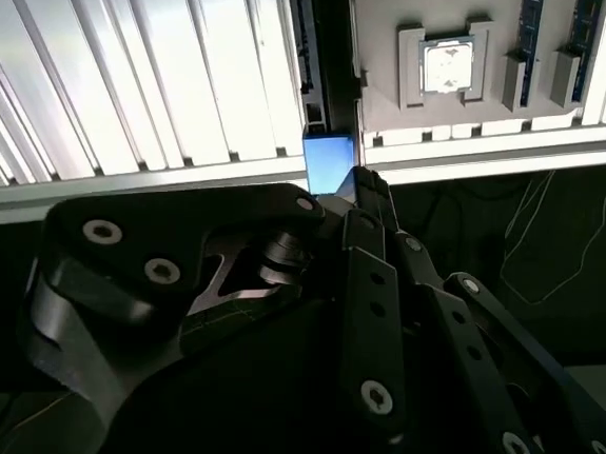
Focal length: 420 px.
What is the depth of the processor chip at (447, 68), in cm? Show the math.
True size ≈ 3.4 cm
Opposite edges: (447, 40), (447, 92)
Apparent size = 92 - 40 = 52 px
Depth = focal length · true size / apparent size = 420 · 3.4 / 52 = 27.5 cm
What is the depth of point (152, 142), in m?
0.34
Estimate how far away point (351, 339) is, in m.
0.07
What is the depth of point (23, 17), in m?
0.29
